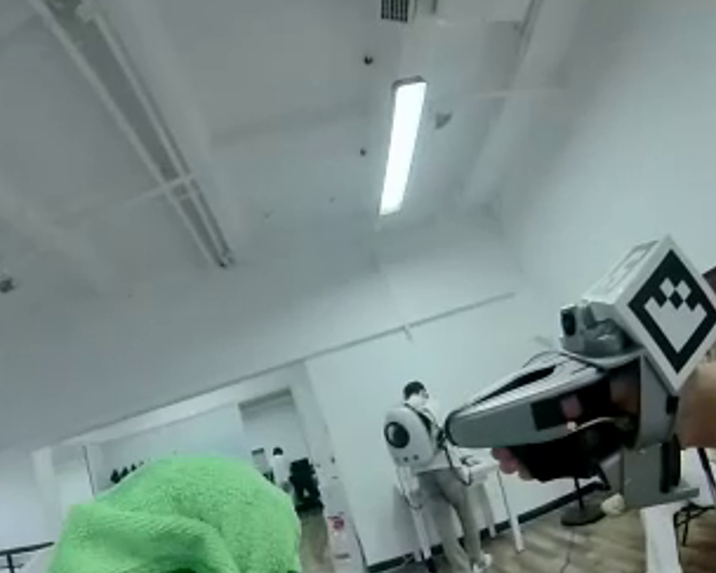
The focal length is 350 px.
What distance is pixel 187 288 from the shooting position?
3.586 metres

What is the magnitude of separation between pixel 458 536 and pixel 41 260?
14.384 feet

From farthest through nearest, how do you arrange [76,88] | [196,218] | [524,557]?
[196,218], [524,557], [76,88]

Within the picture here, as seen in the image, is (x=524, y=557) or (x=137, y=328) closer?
(x=524, y=557)

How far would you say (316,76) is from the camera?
249.0 centimetres

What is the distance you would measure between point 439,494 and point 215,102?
10.331ft

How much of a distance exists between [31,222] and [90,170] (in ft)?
2.203

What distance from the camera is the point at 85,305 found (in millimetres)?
3346

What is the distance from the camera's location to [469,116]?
3028 millimetres

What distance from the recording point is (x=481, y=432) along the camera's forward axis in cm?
24.4

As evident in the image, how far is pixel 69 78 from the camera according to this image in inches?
66.51

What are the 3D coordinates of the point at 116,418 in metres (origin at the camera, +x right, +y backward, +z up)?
(-2.488, -2.953, -1.300)

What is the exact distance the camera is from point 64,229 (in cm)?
250.4

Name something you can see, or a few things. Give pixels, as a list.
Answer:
- cloth (180,555)

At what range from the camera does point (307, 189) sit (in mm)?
3483

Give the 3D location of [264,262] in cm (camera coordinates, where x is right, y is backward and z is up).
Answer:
(-96.4, -380.3, 27.5)

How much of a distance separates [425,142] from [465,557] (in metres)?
3.215

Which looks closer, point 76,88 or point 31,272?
point 76,88
